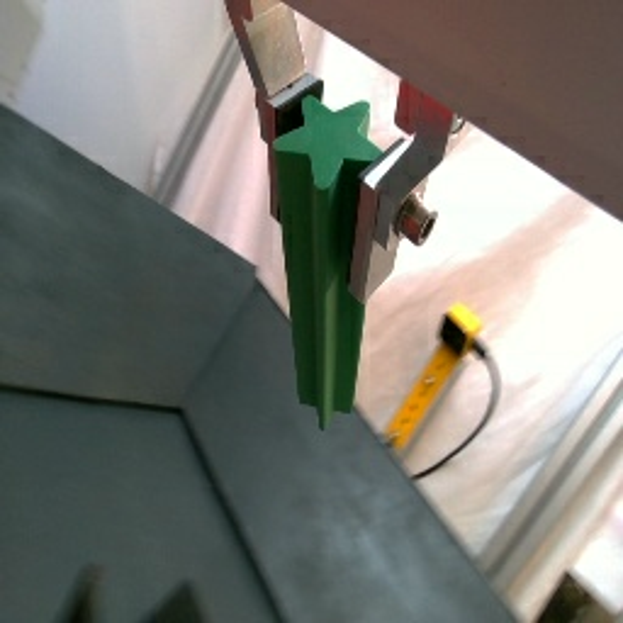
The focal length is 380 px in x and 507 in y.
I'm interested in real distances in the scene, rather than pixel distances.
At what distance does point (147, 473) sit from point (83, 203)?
242mm

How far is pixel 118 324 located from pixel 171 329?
0.257ft

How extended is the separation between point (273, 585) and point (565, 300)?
1.552 feet

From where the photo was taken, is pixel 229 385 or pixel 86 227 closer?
pixel 86 227

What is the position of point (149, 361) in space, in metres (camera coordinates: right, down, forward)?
(-0.200, 0.046, 0.492)

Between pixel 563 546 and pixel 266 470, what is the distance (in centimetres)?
36.5

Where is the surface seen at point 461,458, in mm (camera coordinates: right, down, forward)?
(228, 158, 551)

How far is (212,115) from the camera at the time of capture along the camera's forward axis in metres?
1.058

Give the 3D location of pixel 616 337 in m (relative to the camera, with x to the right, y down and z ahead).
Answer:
(0.400, 0.022, 0.482)

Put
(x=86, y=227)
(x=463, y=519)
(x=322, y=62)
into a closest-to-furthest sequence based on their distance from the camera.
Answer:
(x=86, y=227) < (x=463, y=519) < (x=322, y=62)

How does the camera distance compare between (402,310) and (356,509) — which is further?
(402,310)

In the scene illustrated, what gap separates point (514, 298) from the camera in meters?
0.554

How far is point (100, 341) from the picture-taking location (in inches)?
17.32

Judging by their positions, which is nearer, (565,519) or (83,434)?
(83,434)

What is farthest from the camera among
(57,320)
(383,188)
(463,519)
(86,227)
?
(463,519)

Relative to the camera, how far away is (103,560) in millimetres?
317

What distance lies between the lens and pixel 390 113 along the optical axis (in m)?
0.763

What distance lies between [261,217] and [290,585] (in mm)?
619

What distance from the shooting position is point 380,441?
0.518m

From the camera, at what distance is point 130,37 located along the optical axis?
2.963ft

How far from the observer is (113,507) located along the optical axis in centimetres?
35.9

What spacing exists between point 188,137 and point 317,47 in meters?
0.395

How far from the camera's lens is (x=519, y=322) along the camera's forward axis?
0.545 meters
